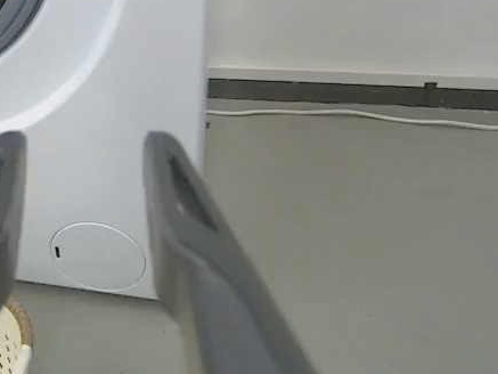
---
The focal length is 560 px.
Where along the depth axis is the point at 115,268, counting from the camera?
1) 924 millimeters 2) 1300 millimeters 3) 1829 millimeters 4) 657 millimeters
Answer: 4
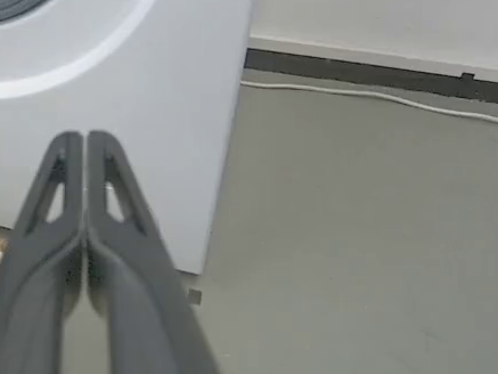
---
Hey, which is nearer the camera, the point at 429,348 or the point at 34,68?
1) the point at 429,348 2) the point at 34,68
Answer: 2
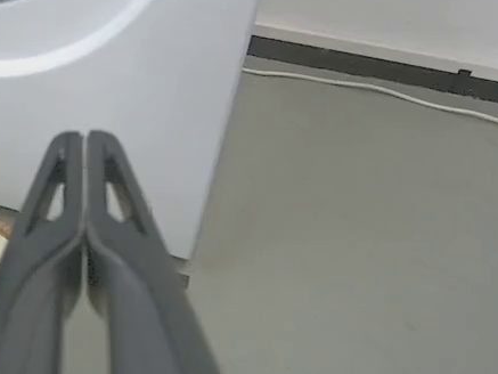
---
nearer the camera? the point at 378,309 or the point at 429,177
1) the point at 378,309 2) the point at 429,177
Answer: 1
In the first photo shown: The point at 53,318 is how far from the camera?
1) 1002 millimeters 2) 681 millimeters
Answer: 2
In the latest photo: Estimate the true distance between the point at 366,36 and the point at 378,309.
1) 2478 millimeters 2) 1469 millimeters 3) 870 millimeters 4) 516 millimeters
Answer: 4
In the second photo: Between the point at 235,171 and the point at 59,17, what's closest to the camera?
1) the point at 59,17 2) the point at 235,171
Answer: 1
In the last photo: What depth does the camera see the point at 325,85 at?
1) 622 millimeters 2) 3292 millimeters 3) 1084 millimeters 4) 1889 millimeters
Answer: 3
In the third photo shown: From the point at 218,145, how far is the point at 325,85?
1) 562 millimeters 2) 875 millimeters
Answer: 1
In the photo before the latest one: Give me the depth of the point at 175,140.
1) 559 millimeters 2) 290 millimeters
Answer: 1
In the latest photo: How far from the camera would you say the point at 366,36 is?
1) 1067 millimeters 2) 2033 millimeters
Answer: 1
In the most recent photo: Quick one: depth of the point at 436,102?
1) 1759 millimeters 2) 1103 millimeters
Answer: 2
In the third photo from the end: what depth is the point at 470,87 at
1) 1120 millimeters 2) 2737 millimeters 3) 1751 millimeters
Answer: 1
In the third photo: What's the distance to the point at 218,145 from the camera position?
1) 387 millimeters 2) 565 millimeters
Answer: 2
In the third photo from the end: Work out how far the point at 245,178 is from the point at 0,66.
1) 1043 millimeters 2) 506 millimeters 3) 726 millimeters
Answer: 2
